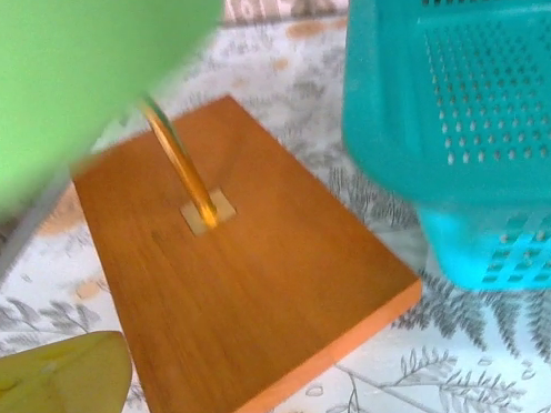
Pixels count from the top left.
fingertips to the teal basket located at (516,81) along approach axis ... 24.6 centimeters
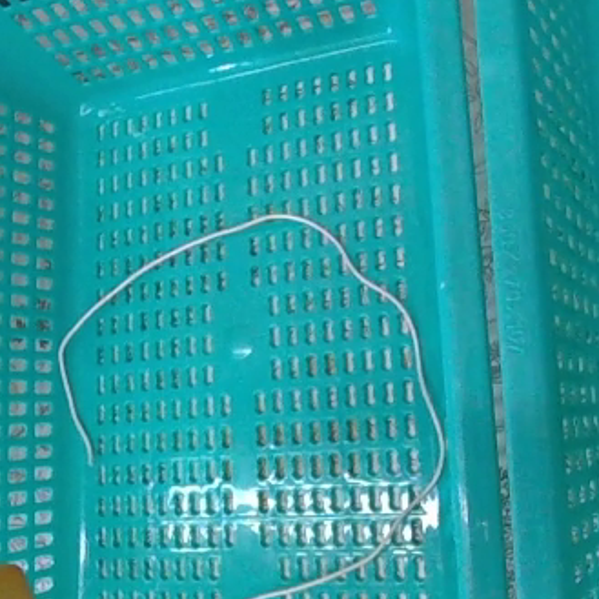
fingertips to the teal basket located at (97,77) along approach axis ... 32.0 centimeters
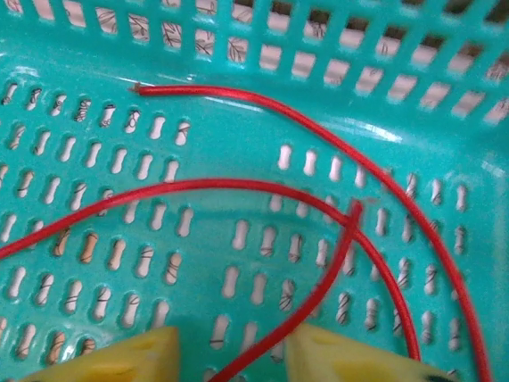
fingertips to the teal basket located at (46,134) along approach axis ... 4.6 centimeters
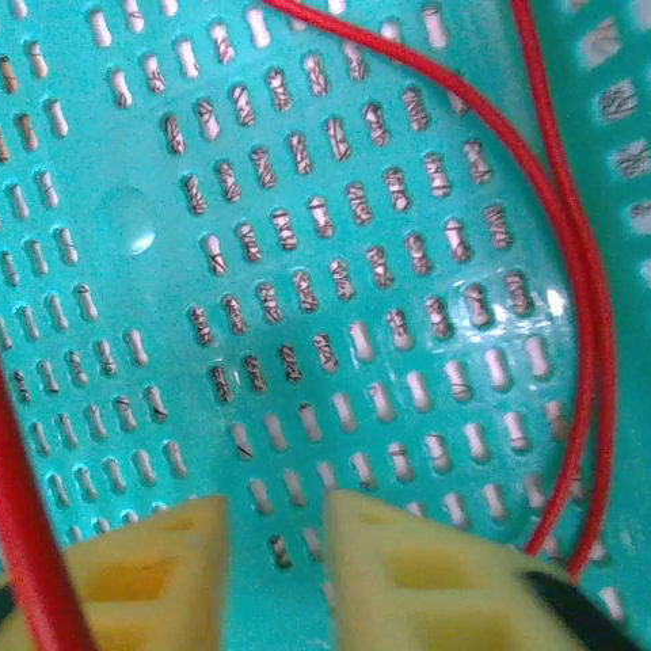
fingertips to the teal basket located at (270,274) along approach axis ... 5.0 centimeters
